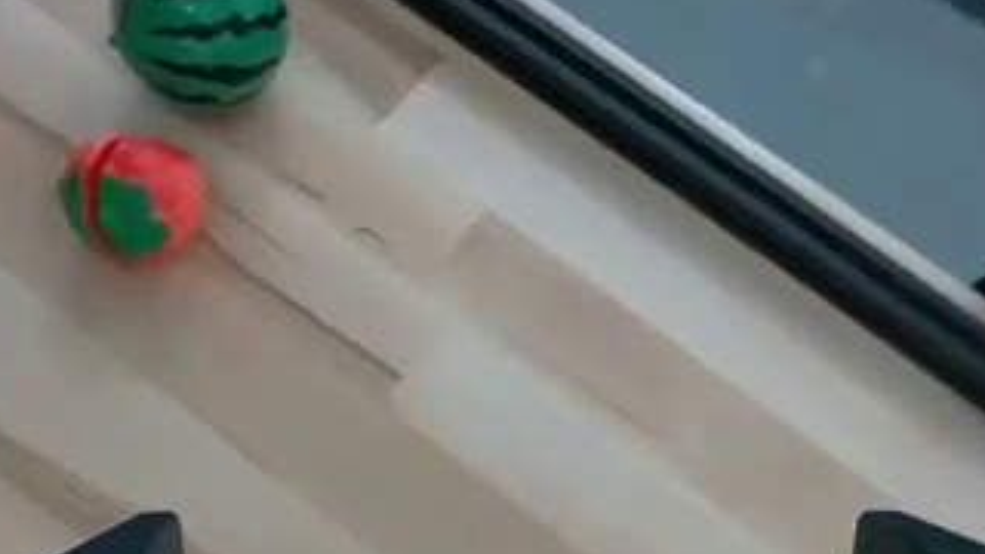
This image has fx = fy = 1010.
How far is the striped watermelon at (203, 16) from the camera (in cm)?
34.6
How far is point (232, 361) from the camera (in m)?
0.359
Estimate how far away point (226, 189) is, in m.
0.378
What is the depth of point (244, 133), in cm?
38.6
